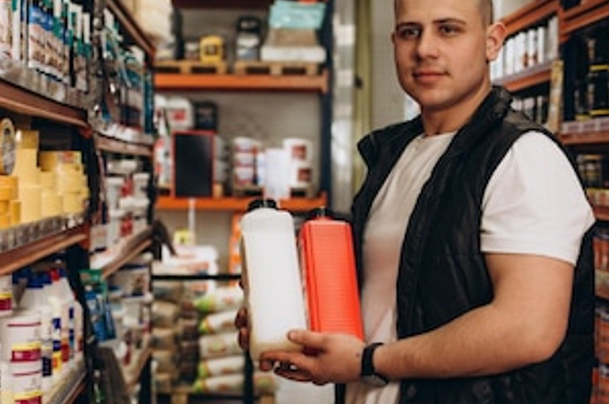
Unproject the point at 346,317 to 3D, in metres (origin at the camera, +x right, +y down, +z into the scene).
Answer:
(0.08, 0.24, 2.20)

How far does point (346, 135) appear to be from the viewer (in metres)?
9.45

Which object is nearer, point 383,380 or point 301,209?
point 383,380

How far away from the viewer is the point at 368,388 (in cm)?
224

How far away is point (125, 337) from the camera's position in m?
4.42

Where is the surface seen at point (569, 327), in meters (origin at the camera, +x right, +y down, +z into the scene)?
(0.53, 0.25, 2.20)

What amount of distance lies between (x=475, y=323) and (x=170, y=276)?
15.1 ft

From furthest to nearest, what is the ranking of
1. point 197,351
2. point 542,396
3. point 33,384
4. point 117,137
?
point 197,351, point 117,137, point 33,384, point 542,396

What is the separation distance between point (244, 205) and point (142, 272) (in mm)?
3222

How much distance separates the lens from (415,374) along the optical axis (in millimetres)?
2076

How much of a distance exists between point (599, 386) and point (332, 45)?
5.26 metres

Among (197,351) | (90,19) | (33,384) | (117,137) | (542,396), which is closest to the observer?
(542,396)

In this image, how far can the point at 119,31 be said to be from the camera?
4.55m

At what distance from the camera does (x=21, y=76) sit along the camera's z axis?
2.33 m

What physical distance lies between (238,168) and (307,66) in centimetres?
96

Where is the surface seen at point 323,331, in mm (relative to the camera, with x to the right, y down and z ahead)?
(38, 262, 2177)

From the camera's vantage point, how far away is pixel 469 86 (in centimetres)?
225

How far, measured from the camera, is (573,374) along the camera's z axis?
7.20 ft

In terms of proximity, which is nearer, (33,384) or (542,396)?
(542,396)

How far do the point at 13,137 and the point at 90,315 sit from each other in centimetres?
105

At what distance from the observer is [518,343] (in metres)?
2.00

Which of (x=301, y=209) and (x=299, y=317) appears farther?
(x=301, y=209)

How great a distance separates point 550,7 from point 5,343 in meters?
3.07
